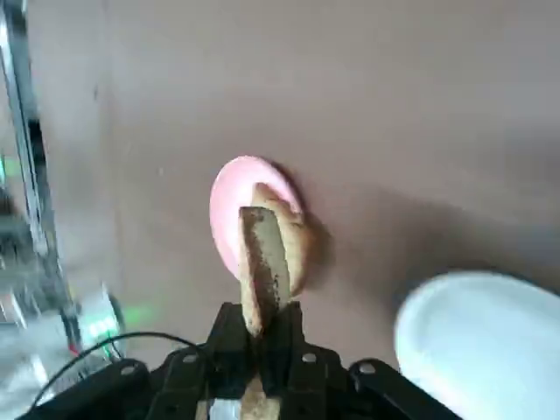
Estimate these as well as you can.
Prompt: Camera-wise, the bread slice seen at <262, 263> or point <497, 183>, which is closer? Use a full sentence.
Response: Between the bread slice seen at <262, 263> and point <497, 183>, the one closer to the camera is the bread slice seen at <262, 263>.

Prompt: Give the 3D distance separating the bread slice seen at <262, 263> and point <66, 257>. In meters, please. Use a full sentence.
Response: distance from the bread slice seen at <262, 263> to point <66, 257> is roughly 1.759 meters

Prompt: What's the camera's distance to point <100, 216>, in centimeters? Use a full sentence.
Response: The range from the camera to point <100, 216> is 108.6 centimeters.

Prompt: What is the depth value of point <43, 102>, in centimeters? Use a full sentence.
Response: Point <43, 102> appears at a camera distance of 137.6 centimeters.

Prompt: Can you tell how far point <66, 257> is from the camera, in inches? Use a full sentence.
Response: The estimated depth of point <66, 257> from the camera is 61.8 inches.

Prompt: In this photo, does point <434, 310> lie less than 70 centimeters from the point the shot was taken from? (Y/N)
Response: Y

